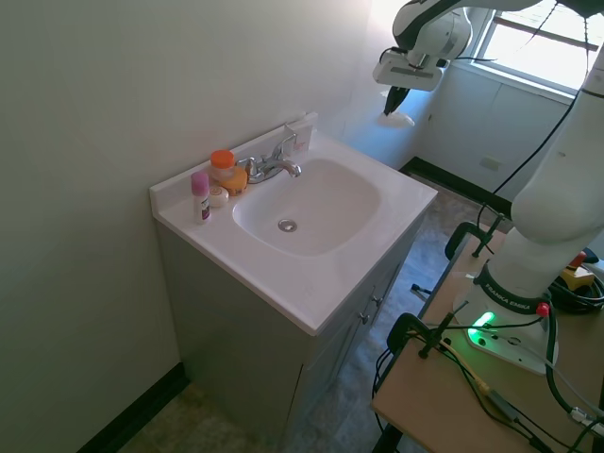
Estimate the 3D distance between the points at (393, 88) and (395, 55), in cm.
10.0
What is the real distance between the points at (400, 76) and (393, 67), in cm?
4.0
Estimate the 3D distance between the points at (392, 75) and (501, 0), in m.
0.359
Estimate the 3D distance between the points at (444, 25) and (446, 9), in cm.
9.4
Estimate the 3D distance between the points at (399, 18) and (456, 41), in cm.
13.8
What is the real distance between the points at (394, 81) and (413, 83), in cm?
6.4
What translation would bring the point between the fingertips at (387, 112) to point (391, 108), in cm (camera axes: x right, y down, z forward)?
0.5, -0.6, -2.6
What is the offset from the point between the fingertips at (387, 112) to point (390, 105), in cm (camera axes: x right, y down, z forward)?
0.0, -1.1, -3.5
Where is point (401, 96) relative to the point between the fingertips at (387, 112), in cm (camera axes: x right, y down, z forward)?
3.0, -3.1, -4.9
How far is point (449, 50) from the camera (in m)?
0.855
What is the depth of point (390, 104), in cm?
108.8
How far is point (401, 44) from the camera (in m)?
0.851
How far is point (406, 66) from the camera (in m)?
0.994
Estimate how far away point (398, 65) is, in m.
0.986
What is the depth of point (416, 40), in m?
0.830
